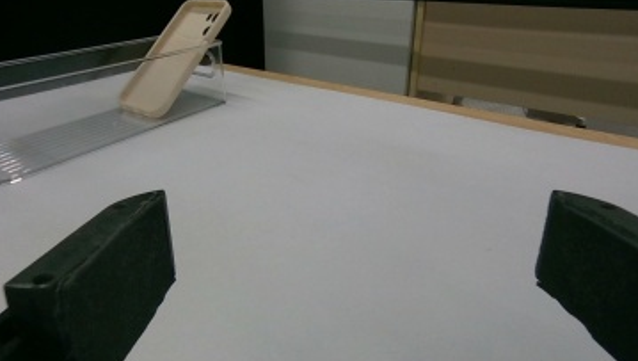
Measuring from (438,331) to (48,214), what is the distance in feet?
0.880

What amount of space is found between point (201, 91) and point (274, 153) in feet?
0.570

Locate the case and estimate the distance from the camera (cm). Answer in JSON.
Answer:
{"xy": [173, 54], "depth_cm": 39.9}

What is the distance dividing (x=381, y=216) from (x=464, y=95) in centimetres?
135.1

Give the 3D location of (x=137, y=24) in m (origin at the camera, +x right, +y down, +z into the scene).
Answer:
(-0.587, -0.507, 1.243)

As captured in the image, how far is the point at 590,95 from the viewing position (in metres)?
1.237

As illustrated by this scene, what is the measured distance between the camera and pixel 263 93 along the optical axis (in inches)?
20.70

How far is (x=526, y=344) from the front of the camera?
0.576 feet

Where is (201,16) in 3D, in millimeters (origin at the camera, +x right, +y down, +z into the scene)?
(-147, -206, 483)

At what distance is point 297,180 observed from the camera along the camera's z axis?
1.025ft

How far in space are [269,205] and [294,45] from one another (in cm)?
161.1

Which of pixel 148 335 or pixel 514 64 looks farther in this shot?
pixel 514 64

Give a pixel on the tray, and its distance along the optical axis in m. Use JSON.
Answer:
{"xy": [59, 118], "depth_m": 0.338}

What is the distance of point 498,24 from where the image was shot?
128.8 cm

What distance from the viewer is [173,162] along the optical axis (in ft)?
1.127

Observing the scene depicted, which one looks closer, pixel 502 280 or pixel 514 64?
pixel 502 280

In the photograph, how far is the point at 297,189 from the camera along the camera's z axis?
299 mm

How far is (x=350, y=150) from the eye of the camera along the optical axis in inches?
14.19

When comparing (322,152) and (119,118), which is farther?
(119,118)
